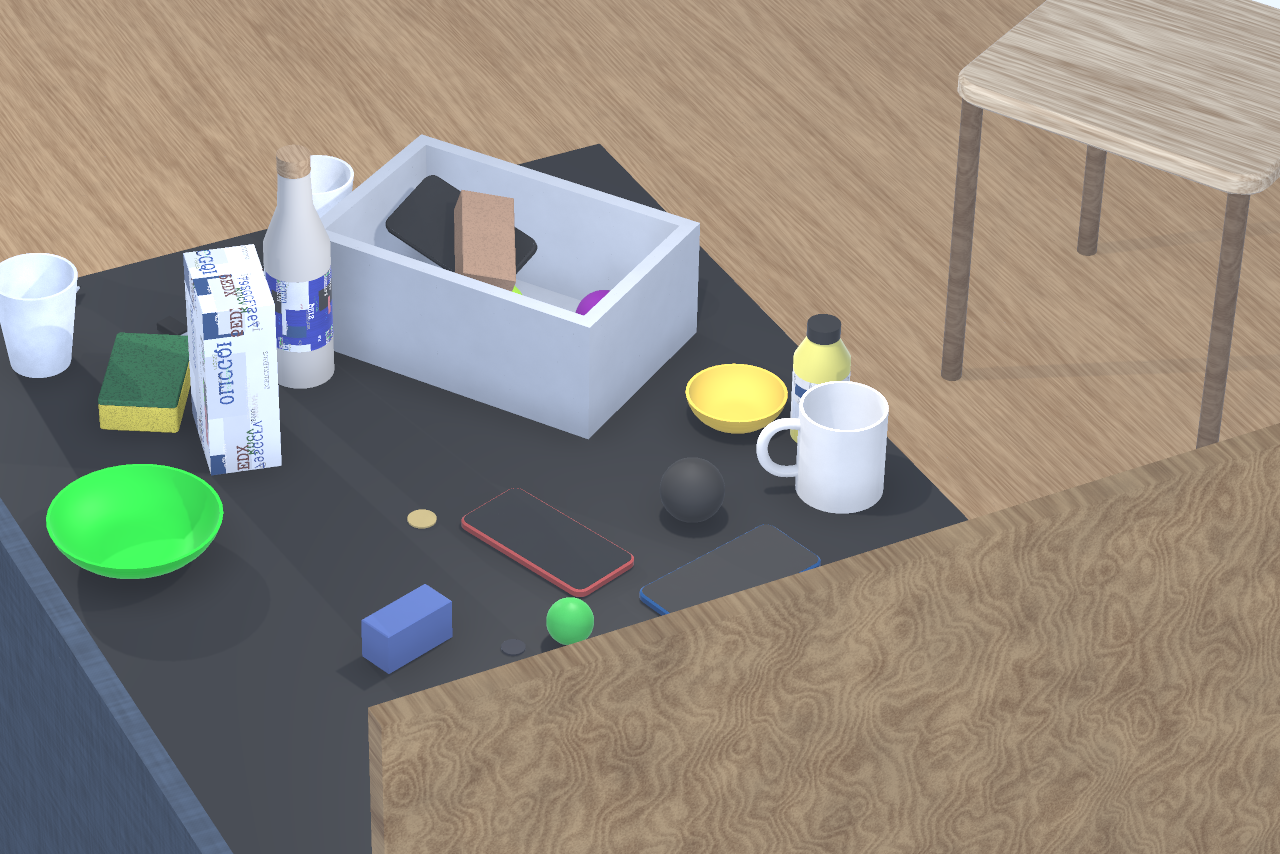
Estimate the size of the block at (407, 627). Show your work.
True span ≈ 8.5 cm
Endpoints: (362, 654), (451, 603)
Span in the image = √((451 − 362)² + (654 − 603)²) = 103 px
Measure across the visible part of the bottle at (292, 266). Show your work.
True span ≈ 5.9 cm
Endpoints: (264, 268), (330, 265)
Span in the image = √((330 − 264)² + (268 − 265)²) = 66 px
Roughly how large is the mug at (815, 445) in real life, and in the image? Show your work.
True span ≈ 11.1 cm
Endpoints: (757, 441), (885, 450)
Span in the image = √((885 − 757)² + (450 − 441)²) = 128 px
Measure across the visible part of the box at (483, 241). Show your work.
True span ≈ 5.5 cm
Endpoints: (455, 241), (514, 241)
Span in the image = 514 − 455 = 59 px
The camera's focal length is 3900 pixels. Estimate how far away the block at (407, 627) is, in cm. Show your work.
Distance from the camera = focal length × true span ÷ span in the image = 3900 × 8.5 ÷ 103 = 321.8 cm
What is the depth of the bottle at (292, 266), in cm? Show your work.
Distance from the camera = focal length × true span ÷ span in the image = 3900 × 5.9 ÷ 66 = 348.6 cm
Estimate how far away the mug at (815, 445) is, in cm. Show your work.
Distance from the camera = focal length × true span ÷ span in the image = 3900 × 11.1 ÷ 128 = 338.2 cm
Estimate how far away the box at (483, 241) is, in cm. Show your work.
Distance from the camera = focal length × true span ÷ span in the image = 3900 × 5.5 ÷ 59 = 363.6 cm
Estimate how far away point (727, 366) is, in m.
3.53
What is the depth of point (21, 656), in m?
3.14
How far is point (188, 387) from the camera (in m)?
3.52
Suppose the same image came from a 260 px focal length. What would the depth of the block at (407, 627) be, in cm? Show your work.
Distance from the camera = focal length × true span ÷ span in the image = 260 × 8.5 ÷ 103 = 21.5 cm
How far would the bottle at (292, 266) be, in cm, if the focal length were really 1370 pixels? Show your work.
Distance from the camera = focal length × true span ÷ span in the image = 1370 × 5.9 ÷ 66 = 122.5 cm
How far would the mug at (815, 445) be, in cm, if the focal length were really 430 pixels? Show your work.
Distance from the camera = focal length × true span ÷ span in the image = 430 × 11.1 ÷ 128 = 37.3 cm
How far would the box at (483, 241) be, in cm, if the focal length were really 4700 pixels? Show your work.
Distance from the camera = focal length × true span ÷ span in the image = 4700 × 5.5 ÷ 59 = 438.1 cm
